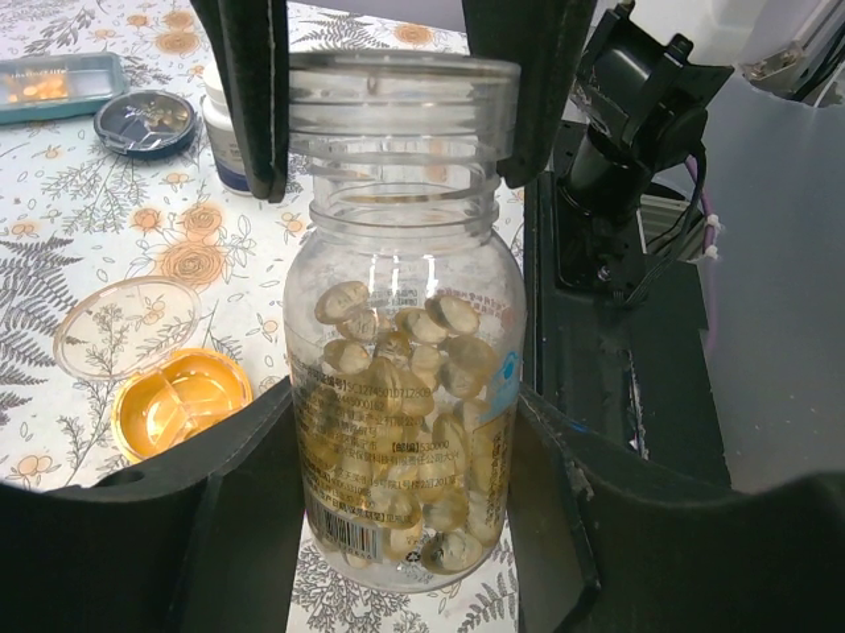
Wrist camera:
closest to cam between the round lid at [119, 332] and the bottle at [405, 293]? That's the bottle.
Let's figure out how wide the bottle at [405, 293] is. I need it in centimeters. Somewhere near 4.7 cm.
